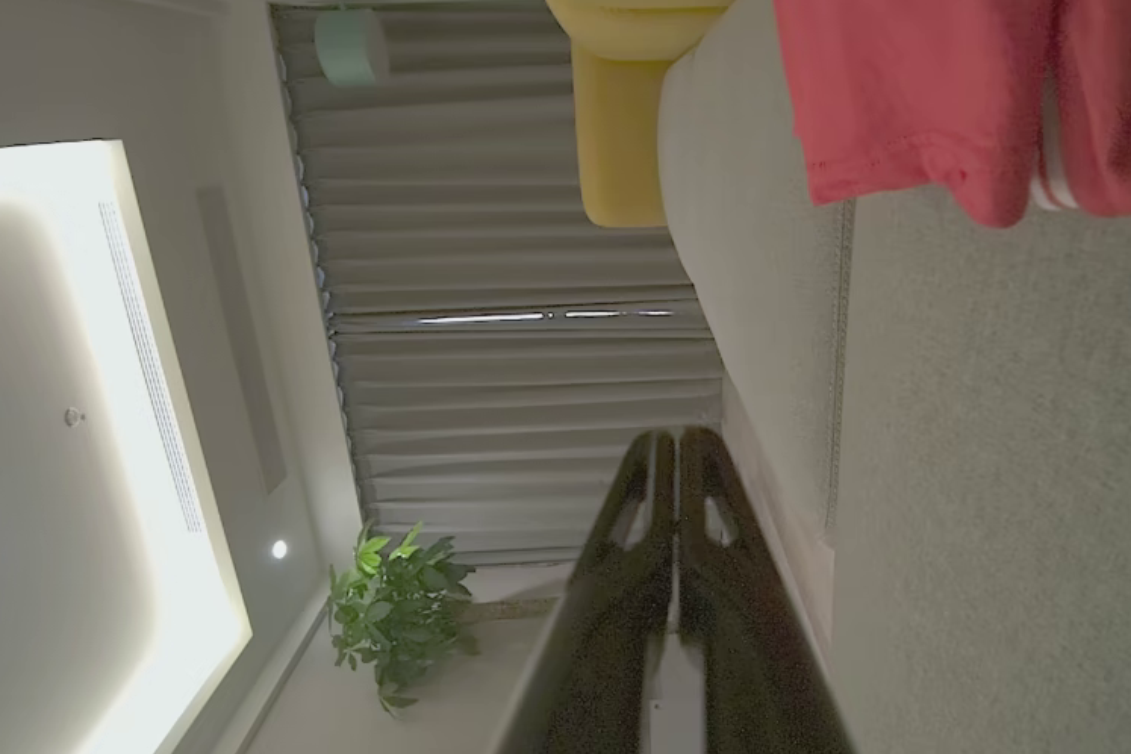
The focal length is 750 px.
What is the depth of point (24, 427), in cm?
229.8
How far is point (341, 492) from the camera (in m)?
4.061
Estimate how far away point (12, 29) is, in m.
2.168
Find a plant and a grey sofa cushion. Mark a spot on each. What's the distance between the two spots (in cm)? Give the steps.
Plant: pixel (401, 595), depth ≈ 335.2 cm
Grey sofa cushion: pixel (765, 244), depth ≈ 67.7 cm
Gap across the image ≈ 166.4 cm
Depth gap = 335.2 − 67.7 = 267.5 cm
Straight-line distance = √(gap across the image² + depth gap²) = √(166.4² + 267.5²) = 315.0 cm
